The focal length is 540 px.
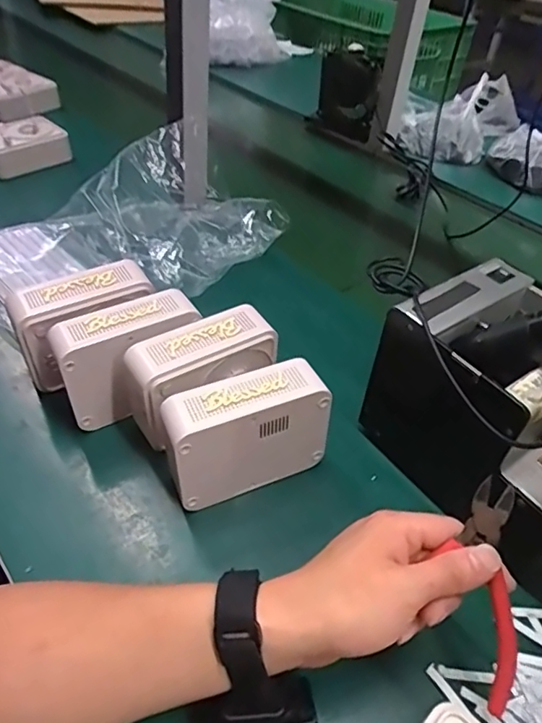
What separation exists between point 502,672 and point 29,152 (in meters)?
0.885

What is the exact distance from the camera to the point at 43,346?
48.5cm

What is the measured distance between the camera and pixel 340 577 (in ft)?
0.986

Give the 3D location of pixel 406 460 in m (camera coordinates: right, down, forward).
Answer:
(0.137, 0.099, 0.547)

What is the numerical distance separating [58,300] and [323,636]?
13.69 inches

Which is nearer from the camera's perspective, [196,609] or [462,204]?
[196,609]

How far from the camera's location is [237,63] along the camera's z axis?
1.326 meters

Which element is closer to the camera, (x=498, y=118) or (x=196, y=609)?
(x=196, y=609)

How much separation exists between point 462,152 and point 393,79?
0.602 feet

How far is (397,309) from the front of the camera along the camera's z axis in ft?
1.346

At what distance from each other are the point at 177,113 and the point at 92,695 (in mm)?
644

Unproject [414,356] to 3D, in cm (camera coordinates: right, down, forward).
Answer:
(12.2, -0.4, 46.0)

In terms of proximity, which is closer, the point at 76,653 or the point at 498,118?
the point at 76,653

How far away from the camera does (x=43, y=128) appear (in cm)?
83.7

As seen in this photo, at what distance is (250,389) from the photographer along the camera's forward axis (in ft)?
1.331

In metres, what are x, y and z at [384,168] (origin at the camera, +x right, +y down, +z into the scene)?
(0.223, -0.379, 1.068)

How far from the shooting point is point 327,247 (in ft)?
3.177

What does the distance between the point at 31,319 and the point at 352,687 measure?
374 millimetres

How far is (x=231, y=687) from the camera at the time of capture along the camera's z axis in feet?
1.036

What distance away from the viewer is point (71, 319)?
0.461 metres

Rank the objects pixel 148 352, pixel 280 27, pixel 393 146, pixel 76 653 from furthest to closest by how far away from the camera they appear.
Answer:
pixel 280 27
pixel 393 146
pixel 148 352
pixel 76 653

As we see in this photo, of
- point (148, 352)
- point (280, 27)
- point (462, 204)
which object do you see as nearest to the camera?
point (148, 352)

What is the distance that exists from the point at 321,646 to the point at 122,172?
0.583 meters
